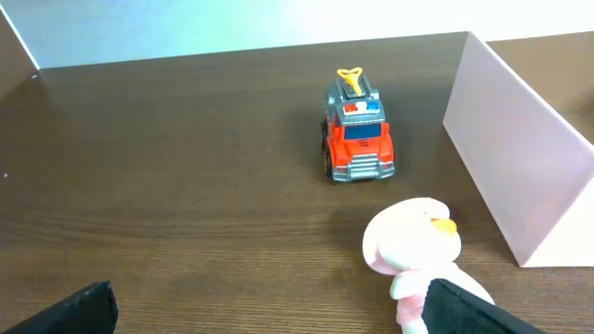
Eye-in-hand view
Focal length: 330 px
### Sideways adjustment for the white duck toy at column 410, row 237? Measure in inches.
3.6 inches to the right

### how much further does the gripper need to advance to be level with the white duck toy at column 410, row 237
Measure in inches.
4.2 inches

